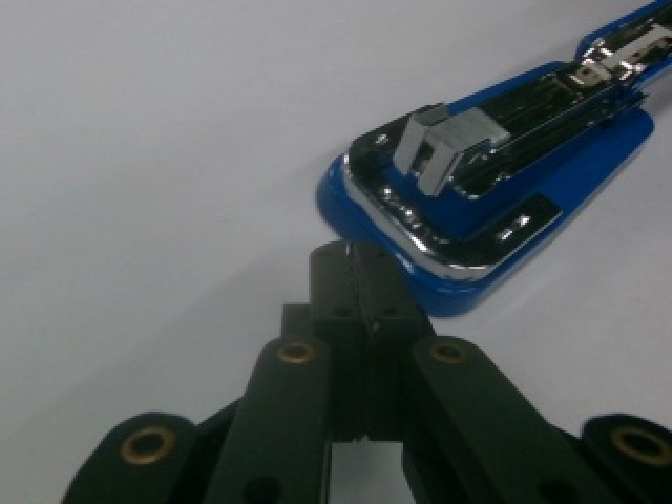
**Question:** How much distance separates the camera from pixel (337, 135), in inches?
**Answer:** 6.2

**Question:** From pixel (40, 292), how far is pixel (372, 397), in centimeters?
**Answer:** 8.3

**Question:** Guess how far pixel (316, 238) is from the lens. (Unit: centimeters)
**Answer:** 13.1

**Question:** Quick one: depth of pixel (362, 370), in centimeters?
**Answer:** 7.7

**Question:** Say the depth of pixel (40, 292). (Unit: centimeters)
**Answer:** 10.5

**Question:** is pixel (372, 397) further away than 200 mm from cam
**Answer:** No

